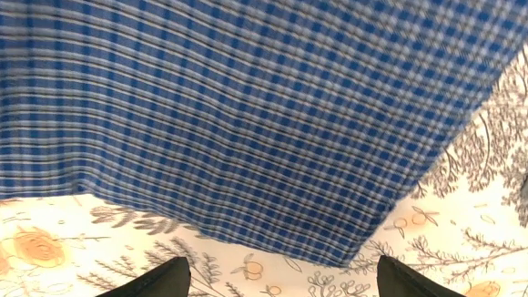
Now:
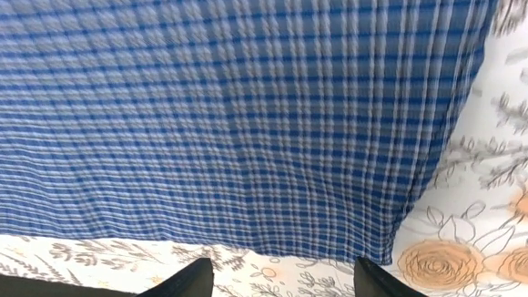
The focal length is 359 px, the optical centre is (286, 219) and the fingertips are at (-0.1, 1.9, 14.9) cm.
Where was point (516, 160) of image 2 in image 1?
[469, 267]
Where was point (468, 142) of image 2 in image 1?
[441, 253]
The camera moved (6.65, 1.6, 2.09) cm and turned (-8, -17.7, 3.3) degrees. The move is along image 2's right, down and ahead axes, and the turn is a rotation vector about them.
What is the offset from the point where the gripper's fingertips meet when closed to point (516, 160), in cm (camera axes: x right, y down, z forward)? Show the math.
Same point in image 1: (469, 267)
Lens distortion: small
With the camera's turn undone = (469, 267) rotated by (8, 17.7, -3.3) degrees = (641, 205)
Disparity in x = 641 - 516 = 125 px
Pixels from centre = 641 - 286 = 355 px
Depth = (focal length · move right - pixels from centre · move ahead) / disparity = (359 · 6.65 - 355 · 2.09) / 125 = (2387.35 - 741.95) / 125 = 1645.4 / 125 = 13.2 cm
Right of the camera = (x - centre x) · depth / focal length = (516 - 286) · 13.2 / 359 = 8.5 cm
Down from the camera = (y - centre y) · depth / focal length = (160 - 219) · 13.2 / 359 = -2.2 cm
From the fingertips = (right, down, depth) - fingertips = (8.5, -2.2, 13.2) - (-0.1, 1.9, 14.9) = (8.6, -4.1, -1.7) cm
Between the fingers? no
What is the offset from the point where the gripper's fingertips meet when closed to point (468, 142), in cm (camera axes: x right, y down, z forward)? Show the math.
Same point in image 1: (441, 253)
Lens distortion: small
With the camera's turn undone = (441, 253) rotated by (8, 17.7, -3.3) degrees = (599, 190)
Disparity in x = 599 - 468 = 131 px
Pixels from centre = 599 - 286 = 313 px
Depth = (focal length · move right - pixels from centre · move ahead) / disparity = (359 · 6.65 - 313 · 2.09) / 131 = (2387.35 - 654.17) / 131 = 1733.18 / 131 = 13.2 cm
Right of the camera = (x - centre x) · depth / focal length = (468 - 286) · 13.2 / 359 = 6.7 cm
Down from the camera = (y - centre y) · depth / focal length = (142 - 219) · 13.2 / 359 = -2.8 cm
From the fingertips = (right, down, depth) - fingertips = (6.7, -2.8, 13.2) - (-0.1, 1.9, 14.9) = (6.8, -4.7, -1.7) cm
Between the fingers? no
